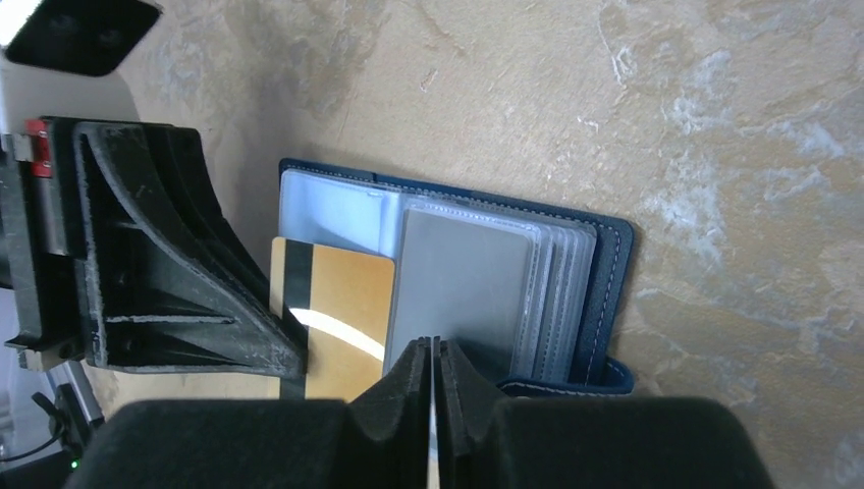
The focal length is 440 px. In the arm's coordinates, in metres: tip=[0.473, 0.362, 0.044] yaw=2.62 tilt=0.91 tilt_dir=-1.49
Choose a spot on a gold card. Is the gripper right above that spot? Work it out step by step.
Gold card: pixel (341, 301)
Spot straight below the gripper: (445, 324)
Error right in the picture ~ -0.049 m
Error up in the picture ~ 0.003 m
Picture right, in the arm's axes = (cos(yaw), sin(yaw)) = (cos(2.62), sin(2.62)) = (-0.867, 0.498)
Picture up, in the arm's axes = (-sin(yaw), cos(yaw)) = (-0.498, -0.867)
Move = error right * picture right + error up * picture up = -0.049 * (-0.867, 0.498) + 0.003 * (-0.498, -0.867) = (0.041, -0.027) m
New position = tip + move = (0.473, 0.362) + (0.041, -0.027) = (0.514, 0.335) m
Length of the move = sqrt(0.041**2 + (-0.027)**2) = 0.049 m
Lined up (within 0.02 m)? 0.049 >= 0.02, so no
